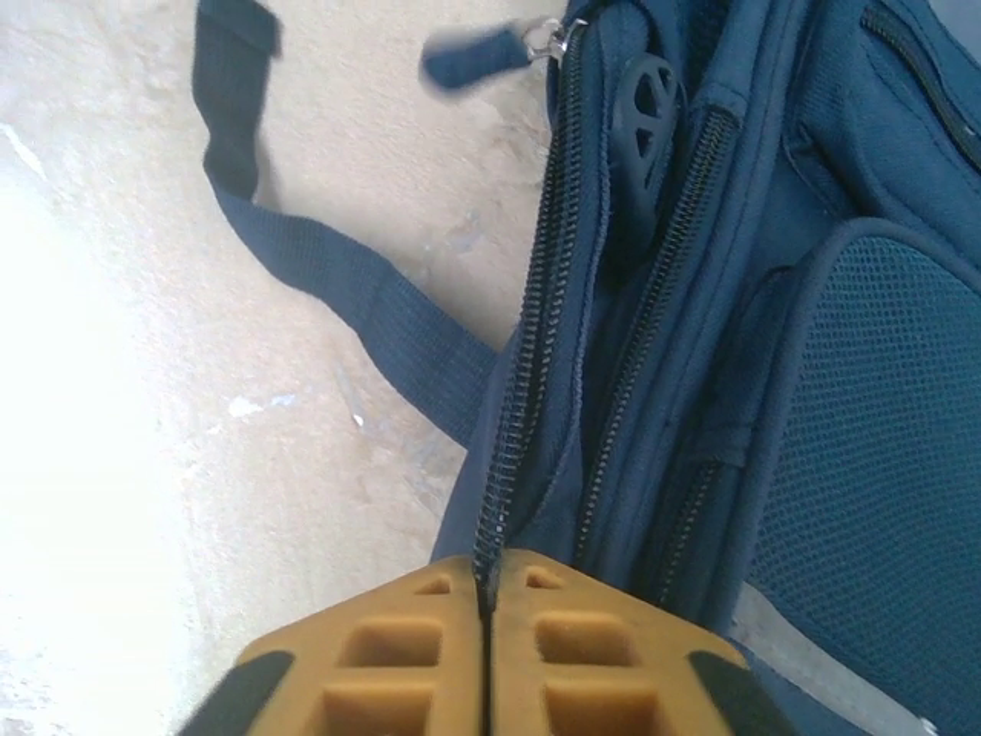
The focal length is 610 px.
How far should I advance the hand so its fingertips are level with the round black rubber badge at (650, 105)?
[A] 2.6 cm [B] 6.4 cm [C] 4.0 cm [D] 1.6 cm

B

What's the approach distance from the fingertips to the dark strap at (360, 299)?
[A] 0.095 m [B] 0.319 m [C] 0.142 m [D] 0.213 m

A

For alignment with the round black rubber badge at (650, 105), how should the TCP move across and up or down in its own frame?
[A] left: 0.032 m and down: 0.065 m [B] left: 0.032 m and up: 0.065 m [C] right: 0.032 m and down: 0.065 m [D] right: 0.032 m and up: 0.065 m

D

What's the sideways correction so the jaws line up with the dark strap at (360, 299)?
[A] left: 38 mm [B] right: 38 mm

A

